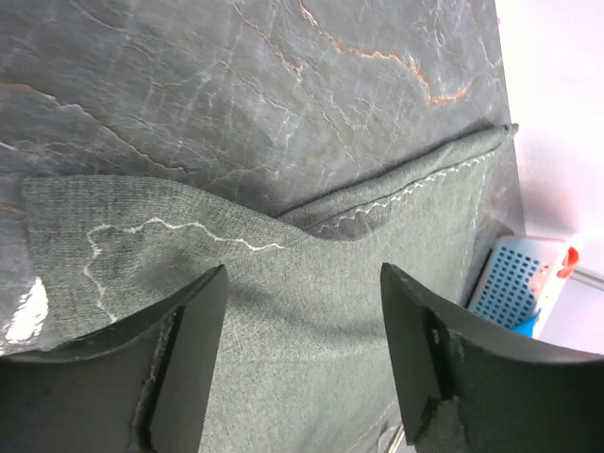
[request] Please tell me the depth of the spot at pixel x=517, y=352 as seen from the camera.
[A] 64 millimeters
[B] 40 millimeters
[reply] [A]
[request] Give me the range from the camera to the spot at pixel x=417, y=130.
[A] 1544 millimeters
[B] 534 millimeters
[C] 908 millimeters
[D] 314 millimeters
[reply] [D]
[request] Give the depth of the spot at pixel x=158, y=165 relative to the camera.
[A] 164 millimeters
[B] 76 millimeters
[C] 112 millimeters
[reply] [A]
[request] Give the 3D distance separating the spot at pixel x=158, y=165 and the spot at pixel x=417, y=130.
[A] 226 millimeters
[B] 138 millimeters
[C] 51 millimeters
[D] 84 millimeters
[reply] [A]
